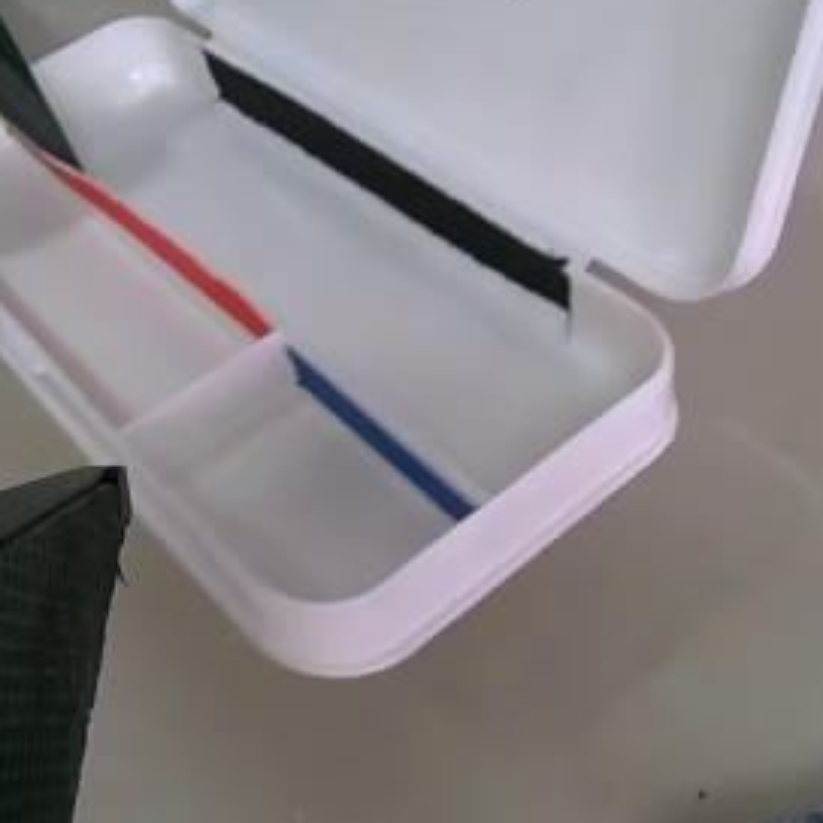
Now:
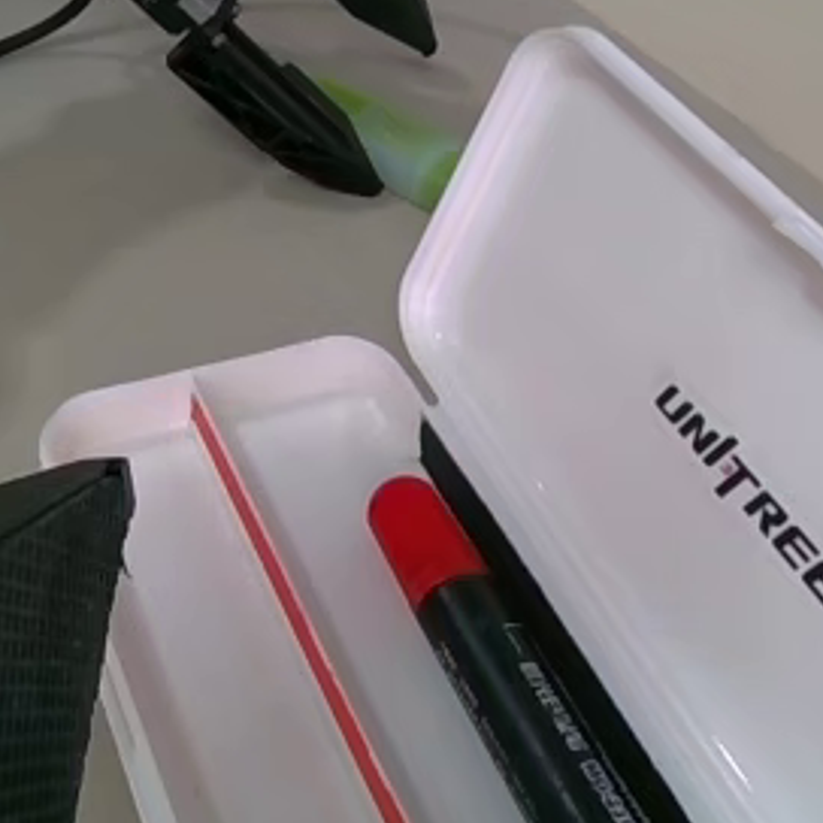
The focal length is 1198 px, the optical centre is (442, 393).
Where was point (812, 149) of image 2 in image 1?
out of view
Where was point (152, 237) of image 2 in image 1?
out of view
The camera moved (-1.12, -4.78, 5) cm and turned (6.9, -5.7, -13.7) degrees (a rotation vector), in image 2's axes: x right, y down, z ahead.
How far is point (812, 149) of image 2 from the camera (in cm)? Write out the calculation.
Match in image 1: out of view, so can't triangulate
Estimated depth: about 40.8 cm
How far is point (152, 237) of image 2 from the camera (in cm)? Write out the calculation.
Match in image 1: out of view, so can't triangulate
Estimated depth: about 33.6 cm
